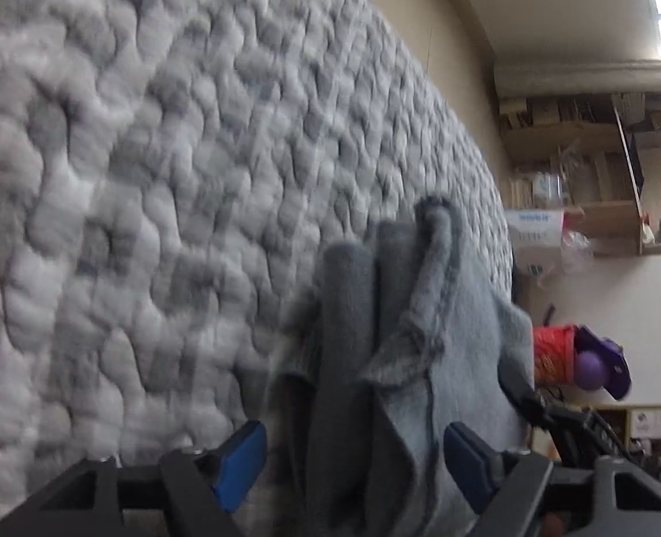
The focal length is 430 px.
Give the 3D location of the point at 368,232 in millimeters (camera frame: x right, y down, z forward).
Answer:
(21, -20, 237)

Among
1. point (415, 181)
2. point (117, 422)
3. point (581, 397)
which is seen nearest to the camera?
point (117, 422)

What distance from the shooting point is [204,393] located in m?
0.138

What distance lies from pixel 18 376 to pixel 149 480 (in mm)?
45

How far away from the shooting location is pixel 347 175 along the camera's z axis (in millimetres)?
222

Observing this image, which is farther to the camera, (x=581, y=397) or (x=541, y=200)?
(x=541, y=200)

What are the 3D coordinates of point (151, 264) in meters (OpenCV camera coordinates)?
(-0.056, -0.003, 0.127)

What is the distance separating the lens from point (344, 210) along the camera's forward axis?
0.217 m

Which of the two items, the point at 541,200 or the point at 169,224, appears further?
the point at 541,200

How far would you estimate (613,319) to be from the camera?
5.359 ft

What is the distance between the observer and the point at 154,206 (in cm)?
13.1

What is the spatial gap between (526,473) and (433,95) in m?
0.325

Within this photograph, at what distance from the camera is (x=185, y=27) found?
0.140 m

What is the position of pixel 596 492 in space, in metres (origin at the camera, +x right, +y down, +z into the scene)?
(0.054, 0.043, 0.066)

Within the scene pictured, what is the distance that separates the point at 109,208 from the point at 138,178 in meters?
0.014

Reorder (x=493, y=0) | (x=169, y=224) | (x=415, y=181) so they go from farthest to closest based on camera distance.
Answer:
(x=493, y=0)
(x=415, y=181)
(x=169, y=224)

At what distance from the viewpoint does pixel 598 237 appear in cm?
184.3

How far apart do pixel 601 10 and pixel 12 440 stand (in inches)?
100.28

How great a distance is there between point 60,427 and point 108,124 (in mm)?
88

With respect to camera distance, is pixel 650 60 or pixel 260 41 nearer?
pixel 260 41

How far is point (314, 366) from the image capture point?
0.168 meters

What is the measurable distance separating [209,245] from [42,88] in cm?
8.0

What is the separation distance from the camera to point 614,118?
1931 mm
